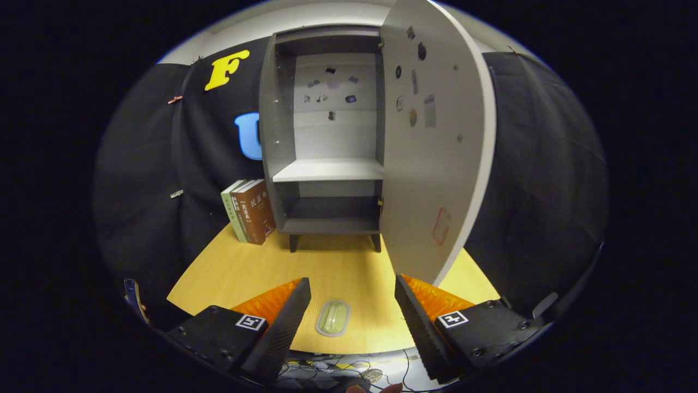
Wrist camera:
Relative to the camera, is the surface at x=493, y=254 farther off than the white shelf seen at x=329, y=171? yes
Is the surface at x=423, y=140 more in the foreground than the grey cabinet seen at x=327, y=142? yes
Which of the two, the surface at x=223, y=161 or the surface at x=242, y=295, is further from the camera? the surface at x=223, y=161
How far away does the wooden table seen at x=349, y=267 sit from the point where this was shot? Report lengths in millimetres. 561 mm
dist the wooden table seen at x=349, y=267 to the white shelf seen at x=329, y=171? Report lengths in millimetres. 368 mm
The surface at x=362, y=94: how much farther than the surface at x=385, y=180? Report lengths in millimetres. 129 mm
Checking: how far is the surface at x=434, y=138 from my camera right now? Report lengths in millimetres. 208 mm
